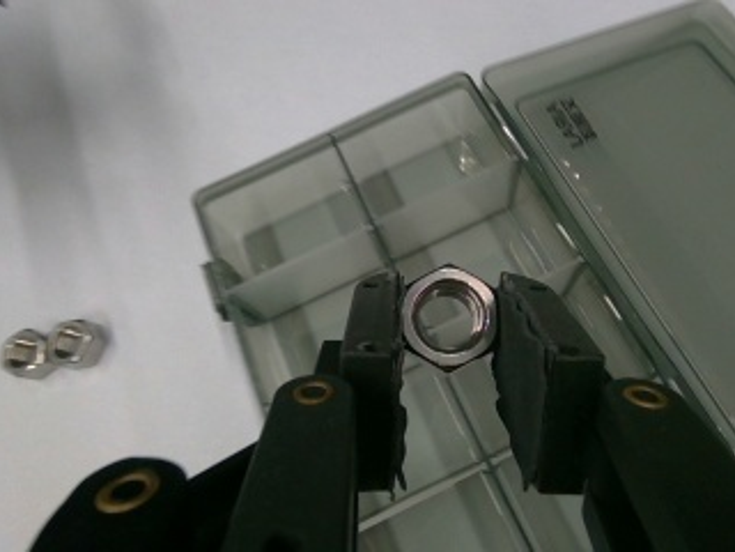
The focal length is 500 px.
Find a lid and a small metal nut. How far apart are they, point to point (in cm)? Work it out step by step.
Lid: pixel (706, 175), depth ~ 22.9 cm
Small metal nut: pixel (26, 362), depth ~ 23.4 cm
Difference across the image ~ 32.9 cm
Depth difference = 23.4 - 22.9 = 0.5 cm
Straight-line distance = sqrt(difference across the image**2 + depth difference**2) = sqrt(32.9**2 + 0.5**2) = 32.9 cm
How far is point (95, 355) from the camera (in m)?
0.24
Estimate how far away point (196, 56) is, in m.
0.30
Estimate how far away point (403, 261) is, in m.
0.23
